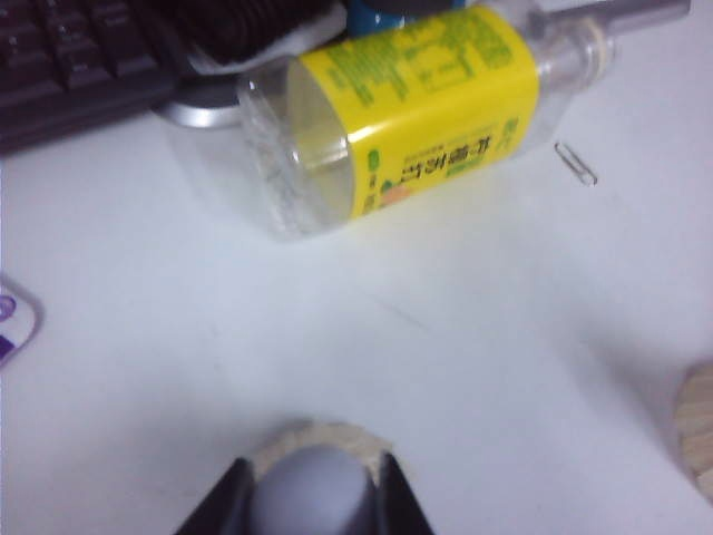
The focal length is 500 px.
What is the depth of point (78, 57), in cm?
20.9
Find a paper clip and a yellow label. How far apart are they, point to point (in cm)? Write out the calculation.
Paper clip: pixel (576, 164), depth: about 24.9 cm
Yellow label: pixel (412, 112), depth: about 17.8 cm
Gap in the image plane: about 8.7 cm
Depth gap = 24.9 - 17.8 = 7.1 cm
Total distance = sqrt(gap in the image plane^2 + depth gap^2) = sqrt(8.7^2 + 7.1^2) = 11.2 cm
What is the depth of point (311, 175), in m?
0.18
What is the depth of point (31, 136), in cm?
20.2
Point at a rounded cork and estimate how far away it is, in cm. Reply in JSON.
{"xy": [310, 495], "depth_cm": 8.9}
